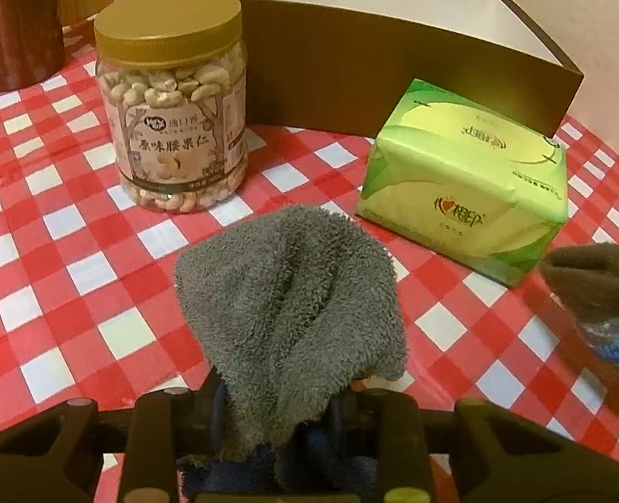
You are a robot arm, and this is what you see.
Checking: how far is the surface at (295,238) from the surface at (2,268)?
A: 0.382 m
B: 0.238 m
C: 0.986 m
D: 0.614 m

B: 0.238 m

Checking: how far is the surface at (359,179) from the surface at (255,393)?
A: 0.124 m
B: 0.027 m
C: 0.266 m
D: 0.058 m

C: 0.266 m

Checking: how far is the surface at (52,32) from the surface at (183,112)?
A: 2.262 m
B: 0.296 m
C: 1.149 m
D: 0.584 m

B: 0.296 m

What depth does the camera see the surface at (183,112) at?
A: 0.156 m
B: 0.246 m

B: 0.246 m

What's the depth to the surface at (359,179)?
A: 0.357 m
B: 0.196 m

A: 0.357 m

distance camera the surface at (295,238)
A: 0.208 m
B: 0.079 m
C: 0.049 m
D: 0.129 m

D: 0.129 m

Say which is more distant from the camera: the surface at (422,398) or the surface at (52,32).
A: the surface at (422,398)
B: the surface at (52,32)

B: the surface at (52,32)

